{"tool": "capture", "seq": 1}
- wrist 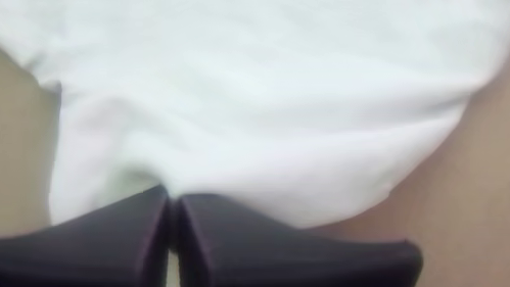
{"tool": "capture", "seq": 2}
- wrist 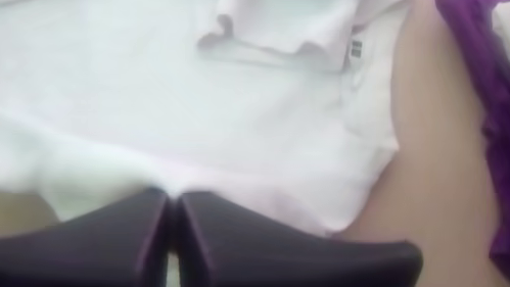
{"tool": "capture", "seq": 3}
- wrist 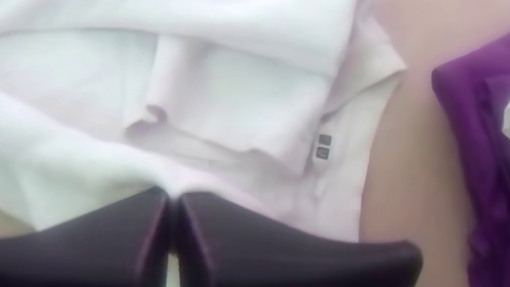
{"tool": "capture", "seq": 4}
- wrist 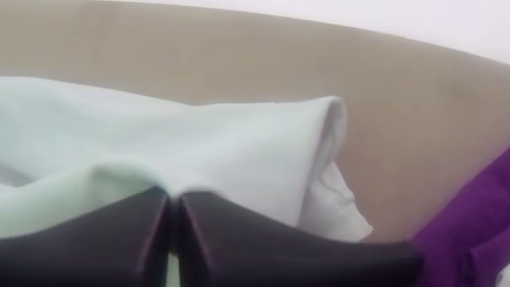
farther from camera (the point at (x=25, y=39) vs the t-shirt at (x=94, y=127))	the point at (x=25, y=39)
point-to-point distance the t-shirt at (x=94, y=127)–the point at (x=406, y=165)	19.3 centimetres
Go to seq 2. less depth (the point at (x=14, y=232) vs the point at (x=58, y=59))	the point at (x=14, y=232)
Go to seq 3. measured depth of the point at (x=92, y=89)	26.7 centimetres
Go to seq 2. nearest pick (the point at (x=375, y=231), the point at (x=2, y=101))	the point at (x=375, y=231)
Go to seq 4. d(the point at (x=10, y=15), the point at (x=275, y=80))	27.2 centimetres
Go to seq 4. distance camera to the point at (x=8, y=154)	17.9 centimetres
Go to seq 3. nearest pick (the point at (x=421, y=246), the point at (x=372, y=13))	the point at (x=421, y=246)
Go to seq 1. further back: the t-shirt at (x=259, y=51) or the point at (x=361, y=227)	the t-shirt at (x=259, y=51)
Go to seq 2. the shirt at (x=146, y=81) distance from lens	30.9 centimetres
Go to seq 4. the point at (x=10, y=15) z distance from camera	27.3 centimetres
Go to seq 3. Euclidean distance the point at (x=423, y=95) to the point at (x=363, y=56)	5.5 centimetres
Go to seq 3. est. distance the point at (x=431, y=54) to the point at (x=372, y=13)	6.0 centimetres
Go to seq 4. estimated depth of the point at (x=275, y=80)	24.0 centimetres
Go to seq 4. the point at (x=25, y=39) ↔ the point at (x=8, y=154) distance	14.4 centimetres
